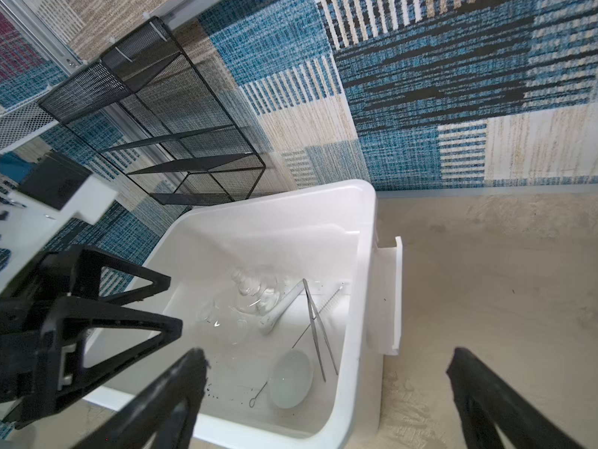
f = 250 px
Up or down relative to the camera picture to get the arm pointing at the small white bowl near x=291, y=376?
down
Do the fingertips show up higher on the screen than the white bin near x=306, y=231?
no
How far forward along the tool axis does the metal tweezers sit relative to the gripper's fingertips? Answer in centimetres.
24.6 cm
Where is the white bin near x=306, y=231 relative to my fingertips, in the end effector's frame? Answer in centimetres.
2.8 cm left; 8.8 cm down; 25.8 cm forward
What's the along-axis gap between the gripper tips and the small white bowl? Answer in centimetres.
16.0 cm
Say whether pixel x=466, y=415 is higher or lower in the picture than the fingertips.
lower
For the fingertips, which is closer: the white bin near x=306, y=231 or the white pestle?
the white bin
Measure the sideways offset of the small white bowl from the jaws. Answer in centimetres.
4.8 cm left
